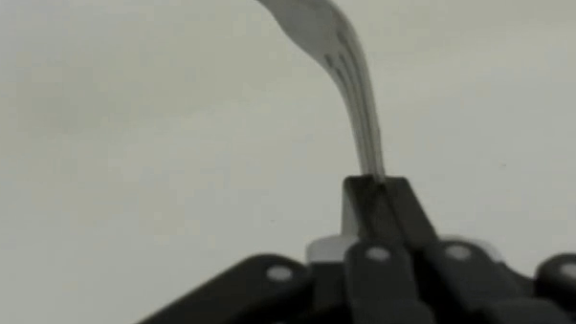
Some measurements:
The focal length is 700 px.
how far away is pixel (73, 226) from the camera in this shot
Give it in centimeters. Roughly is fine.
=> 40
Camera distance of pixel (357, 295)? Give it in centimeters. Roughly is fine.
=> 12
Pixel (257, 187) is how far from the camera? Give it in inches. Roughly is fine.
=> 17
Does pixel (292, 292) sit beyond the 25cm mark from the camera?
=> no
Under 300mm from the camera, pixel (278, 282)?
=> yes
